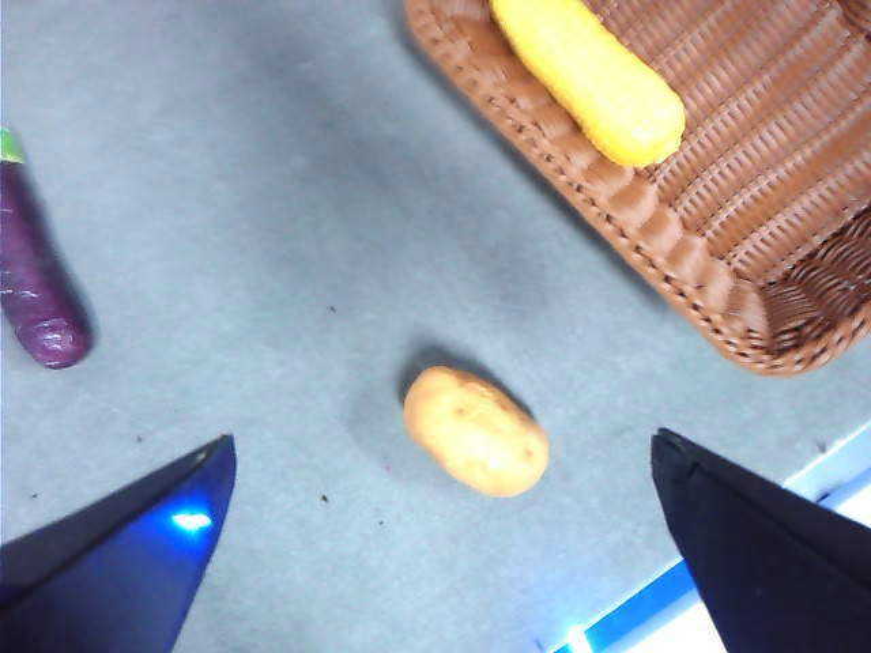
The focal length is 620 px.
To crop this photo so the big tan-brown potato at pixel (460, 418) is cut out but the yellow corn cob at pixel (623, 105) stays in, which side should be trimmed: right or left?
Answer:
Left.
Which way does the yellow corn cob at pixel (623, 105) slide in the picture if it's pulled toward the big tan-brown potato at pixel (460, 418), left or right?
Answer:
Left.
